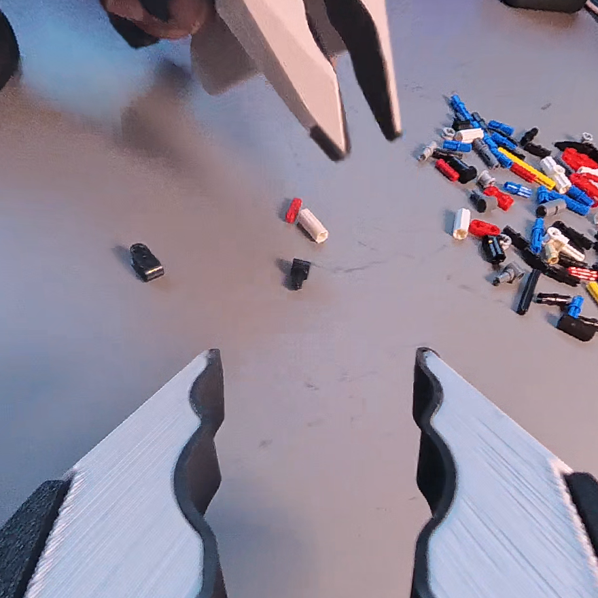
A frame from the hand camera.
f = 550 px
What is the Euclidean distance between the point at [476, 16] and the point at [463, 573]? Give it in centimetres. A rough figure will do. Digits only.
47
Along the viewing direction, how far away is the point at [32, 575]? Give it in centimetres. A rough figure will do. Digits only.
7
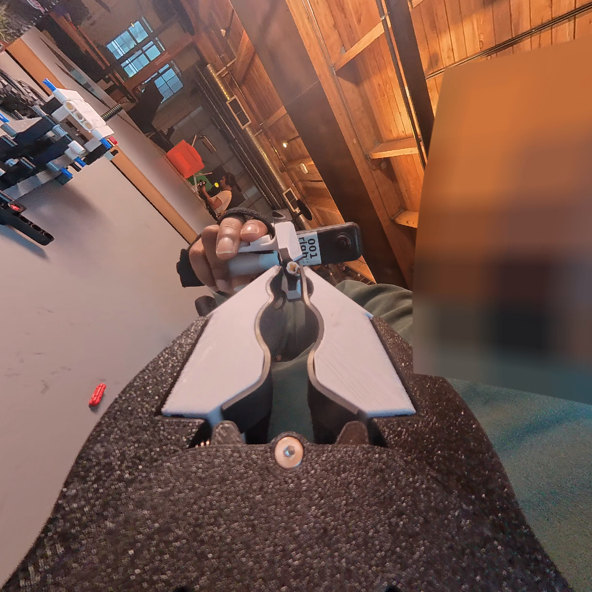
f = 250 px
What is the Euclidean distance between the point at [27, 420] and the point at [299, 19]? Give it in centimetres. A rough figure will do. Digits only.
443
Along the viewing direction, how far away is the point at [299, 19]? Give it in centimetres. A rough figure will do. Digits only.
298
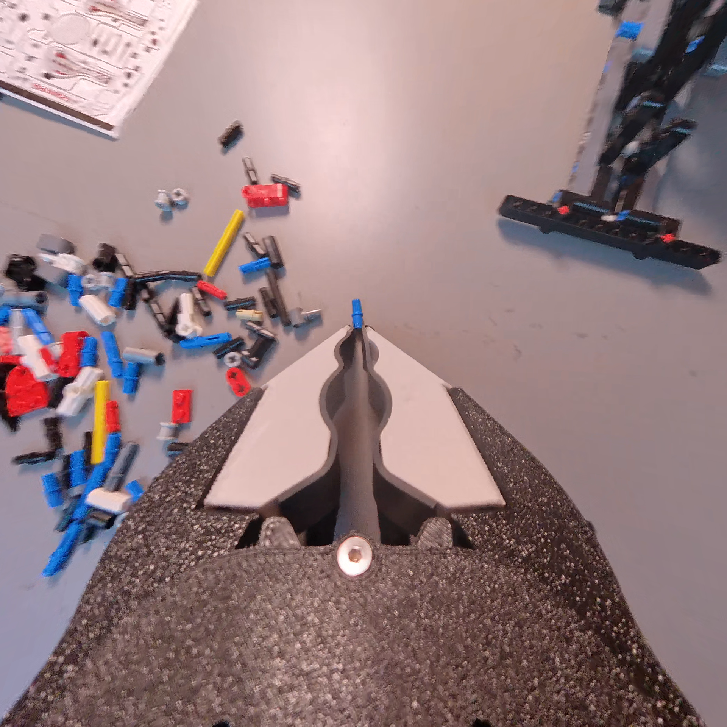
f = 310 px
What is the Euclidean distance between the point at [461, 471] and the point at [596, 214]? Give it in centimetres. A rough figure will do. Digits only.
15
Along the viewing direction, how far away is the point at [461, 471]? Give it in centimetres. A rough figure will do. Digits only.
7
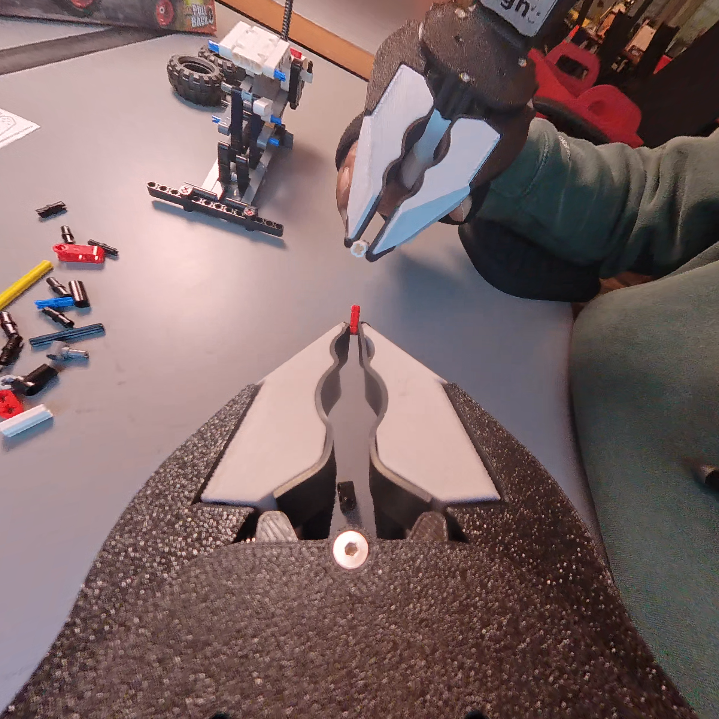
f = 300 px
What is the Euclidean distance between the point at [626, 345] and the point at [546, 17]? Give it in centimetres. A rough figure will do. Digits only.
22
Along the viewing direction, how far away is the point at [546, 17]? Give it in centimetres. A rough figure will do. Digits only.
16
